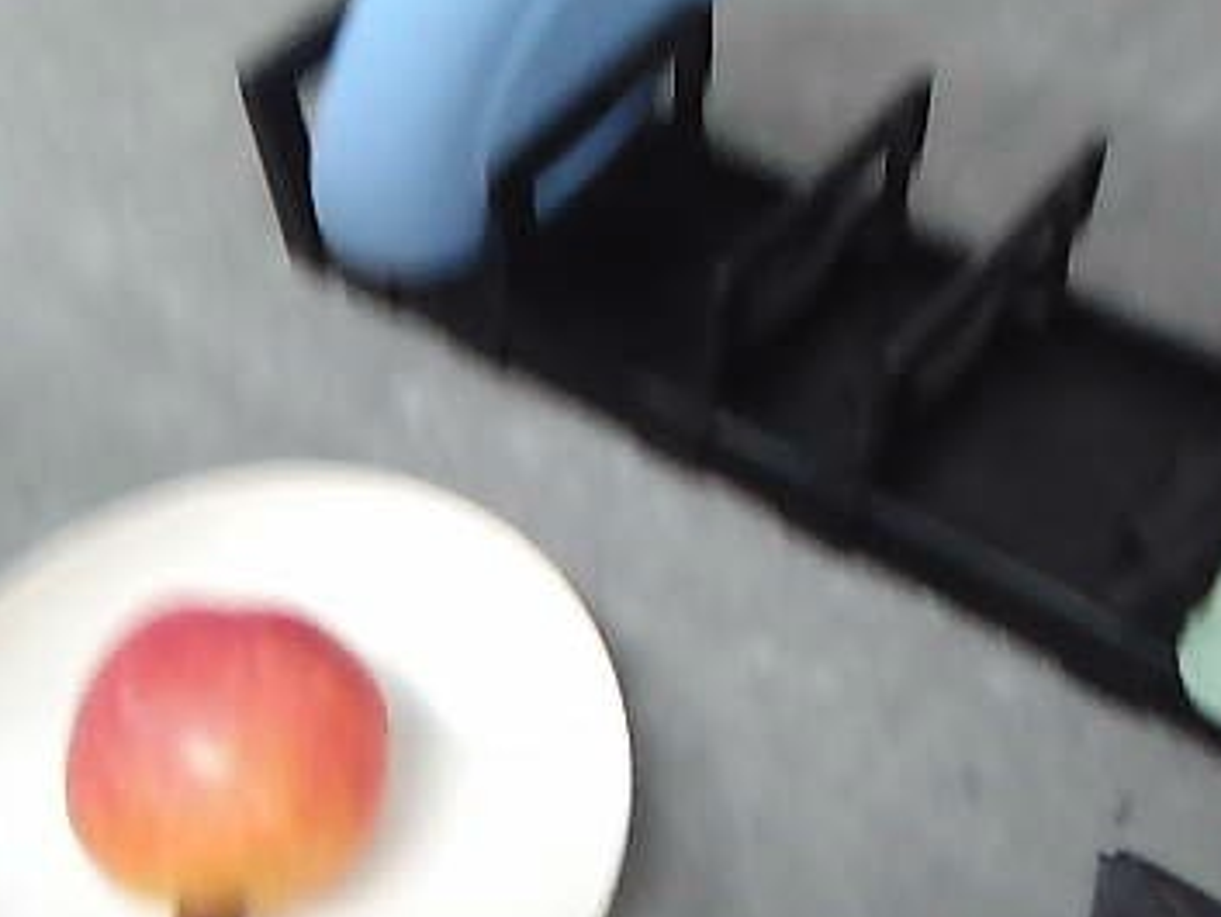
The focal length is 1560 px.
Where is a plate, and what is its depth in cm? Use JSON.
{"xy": [520, 752], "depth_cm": 41.4}
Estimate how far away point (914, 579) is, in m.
0.440
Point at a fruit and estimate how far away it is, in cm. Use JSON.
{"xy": [226, 759], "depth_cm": 35.9}
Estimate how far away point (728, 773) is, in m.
0.413
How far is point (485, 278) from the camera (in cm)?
49.2
